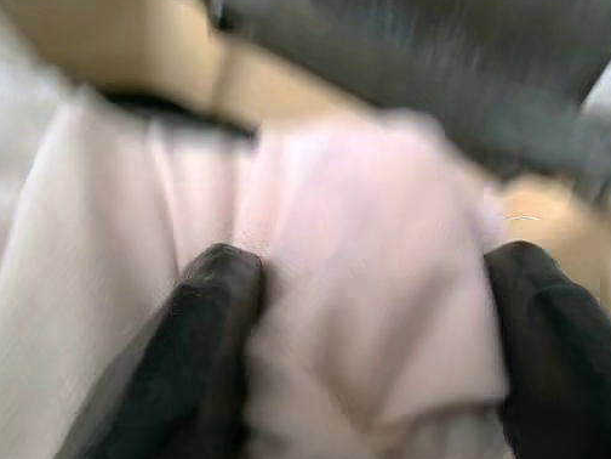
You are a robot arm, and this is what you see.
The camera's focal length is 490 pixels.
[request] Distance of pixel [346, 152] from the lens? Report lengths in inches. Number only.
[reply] 4.0
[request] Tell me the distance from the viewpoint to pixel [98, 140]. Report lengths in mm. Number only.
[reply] 115
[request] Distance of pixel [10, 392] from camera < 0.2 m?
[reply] Yes.
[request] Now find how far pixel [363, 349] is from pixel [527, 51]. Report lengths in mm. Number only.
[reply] 352
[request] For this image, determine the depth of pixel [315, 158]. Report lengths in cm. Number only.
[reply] 10.5
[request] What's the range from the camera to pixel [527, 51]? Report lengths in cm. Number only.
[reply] 35.4
